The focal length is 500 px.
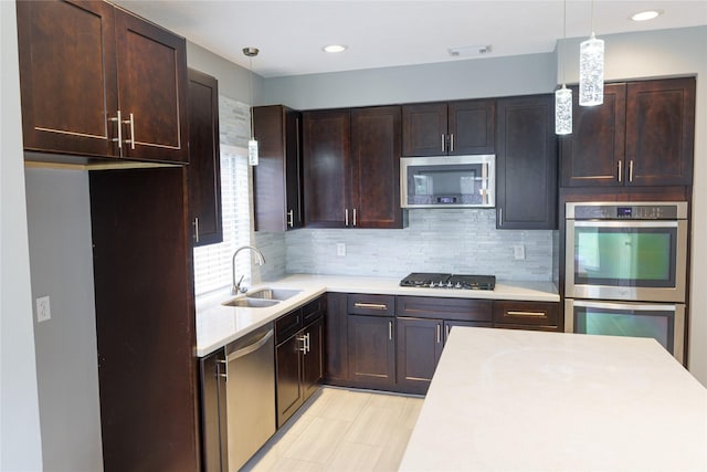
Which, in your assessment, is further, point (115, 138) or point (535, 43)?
point (535, 43)

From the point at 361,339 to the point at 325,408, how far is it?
0.57 metres

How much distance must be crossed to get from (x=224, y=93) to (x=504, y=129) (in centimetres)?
206

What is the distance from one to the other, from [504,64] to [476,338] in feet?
7.32

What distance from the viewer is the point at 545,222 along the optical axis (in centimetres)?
362

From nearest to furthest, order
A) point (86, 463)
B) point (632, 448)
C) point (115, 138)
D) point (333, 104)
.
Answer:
point (632, 448) → point (115, 138) → point (86, 463) → point (333, 104)

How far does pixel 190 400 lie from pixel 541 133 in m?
2.89

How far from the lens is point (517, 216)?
3684 millimetres

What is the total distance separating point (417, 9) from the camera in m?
2.72

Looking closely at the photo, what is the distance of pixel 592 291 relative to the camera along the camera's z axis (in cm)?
333

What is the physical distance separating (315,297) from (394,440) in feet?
3.71

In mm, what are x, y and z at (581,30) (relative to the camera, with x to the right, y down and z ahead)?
(1427, -1286, 3121)

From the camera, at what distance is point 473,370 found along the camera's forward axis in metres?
1.95

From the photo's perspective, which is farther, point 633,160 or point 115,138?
point 633,160

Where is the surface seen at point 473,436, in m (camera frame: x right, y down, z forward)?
(0.34, 0.57, 1.42)

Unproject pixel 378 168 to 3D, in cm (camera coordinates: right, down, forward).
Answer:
(20, -54, 398)

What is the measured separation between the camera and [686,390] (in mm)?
1725

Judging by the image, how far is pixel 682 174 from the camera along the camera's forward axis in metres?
3.17

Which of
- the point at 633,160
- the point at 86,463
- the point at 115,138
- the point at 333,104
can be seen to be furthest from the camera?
the point at 333,104

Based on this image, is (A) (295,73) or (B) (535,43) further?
(A) (295,73)

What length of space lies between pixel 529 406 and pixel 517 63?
110 inches

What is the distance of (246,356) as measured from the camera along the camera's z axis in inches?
108

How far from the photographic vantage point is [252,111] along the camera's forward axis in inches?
155
